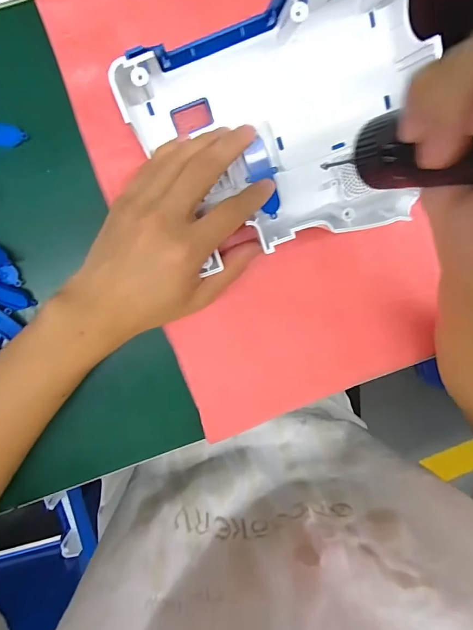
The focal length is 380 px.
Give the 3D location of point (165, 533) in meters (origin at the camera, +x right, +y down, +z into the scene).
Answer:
(-0.052, 0.155, 0.271)

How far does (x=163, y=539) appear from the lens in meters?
0.266

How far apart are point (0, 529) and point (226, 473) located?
0.619 meters

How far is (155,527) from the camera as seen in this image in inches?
10.73

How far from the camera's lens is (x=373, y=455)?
364 millimetres

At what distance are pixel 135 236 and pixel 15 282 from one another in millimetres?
112

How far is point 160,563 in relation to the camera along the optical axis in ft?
0.831

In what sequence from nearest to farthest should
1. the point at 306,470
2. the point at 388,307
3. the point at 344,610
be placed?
the point at 344,610 → the point at 388,307 → the point at 306,470

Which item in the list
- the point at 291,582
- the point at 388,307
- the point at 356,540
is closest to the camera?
the point at 291,582

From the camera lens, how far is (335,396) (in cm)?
47.9

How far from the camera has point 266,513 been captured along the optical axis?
1.057ft

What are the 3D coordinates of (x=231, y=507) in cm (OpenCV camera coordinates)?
(-0.6, 16.0, 31.9)

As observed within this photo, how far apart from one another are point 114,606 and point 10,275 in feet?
0.727

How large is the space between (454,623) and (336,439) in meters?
0.181

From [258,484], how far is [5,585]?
0.563 meters

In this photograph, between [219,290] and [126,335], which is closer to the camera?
[126,335]

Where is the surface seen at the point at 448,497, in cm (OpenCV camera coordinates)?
(14.9, 12.9, 28.1)

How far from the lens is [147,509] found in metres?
0.294

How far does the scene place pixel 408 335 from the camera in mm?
309

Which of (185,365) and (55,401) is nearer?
(55,401)

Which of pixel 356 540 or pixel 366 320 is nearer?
pixel 356 540

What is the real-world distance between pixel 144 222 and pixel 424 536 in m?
0.277

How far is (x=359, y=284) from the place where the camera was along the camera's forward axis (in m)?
0.302
